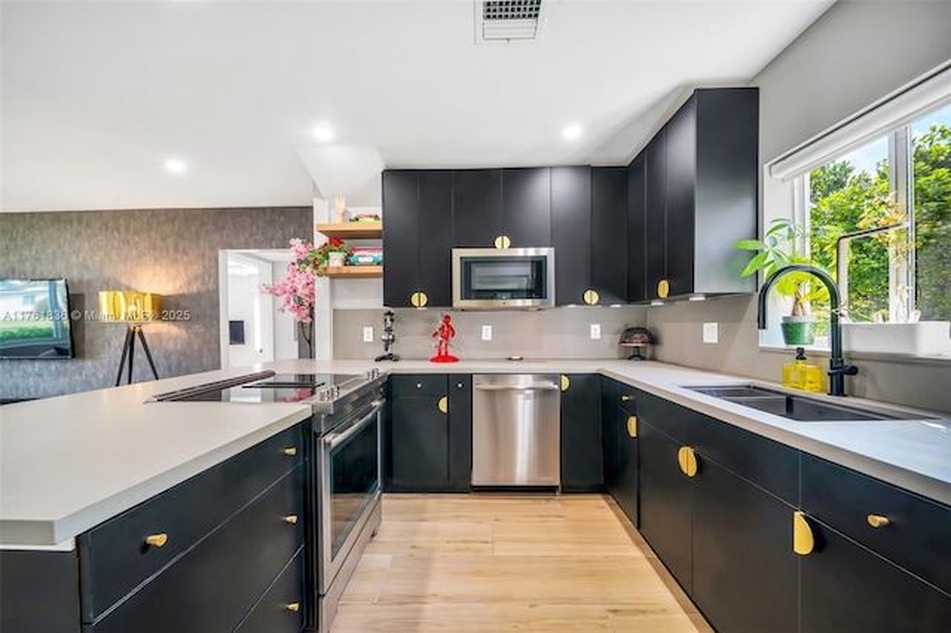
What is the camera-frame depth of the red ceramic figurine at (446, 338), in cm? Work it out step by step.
Edges: (444, 315), (444, 363)
Physical span across the view ≈ 37.1 cm
Span in the image = 363 - 315 = 48 px
Focal length ≈ 370 px
Distance = focal length × physical span / span in the image = 370 × 37.1 / 48 = 286.0 cm
